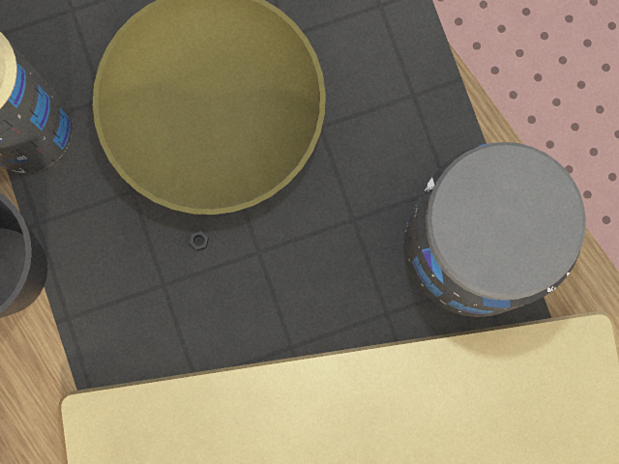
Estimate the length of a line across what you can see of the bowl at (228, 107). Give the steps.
Physical size ≈ 12.9 cm
Edge pixels: (93, 107), (324, 107)
Size in pixels = 324 - 93 = 231 px
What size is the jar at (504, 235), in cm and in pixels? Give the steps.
Physical size ≈ 8.2 cm
Edge pixels: (422, 194), (570, 268)
Size in pixels = √((570 - 422)² + (268 - 194)²) = 165 px
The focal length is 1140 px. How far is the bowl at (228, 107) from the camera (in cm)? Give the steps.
Depth = focal length × physical size / size in pixels = 1140 × 12.9 / 231 = 63.7 cm
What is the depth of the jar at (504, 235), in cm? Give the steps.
Depth = focal length × physical size / size in pixels = 1140 × 8.2 / 165 = 56.7 cm
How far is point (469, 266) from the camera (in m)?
0.550
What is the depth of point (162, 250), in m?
0.664
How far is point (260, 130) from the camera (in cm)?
66.8
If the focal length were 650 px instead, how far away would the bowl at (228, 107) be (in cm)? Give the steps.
Depth = focal length × physical size / size in pixels = 650 × 12.9 / 231 = 36.3 cm
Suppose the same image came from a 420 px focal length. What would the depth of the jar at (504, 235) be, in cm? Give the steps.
Depth = focal length × physical size / size in pixels = 420 × 8.2 / 165 = 20.9 cm
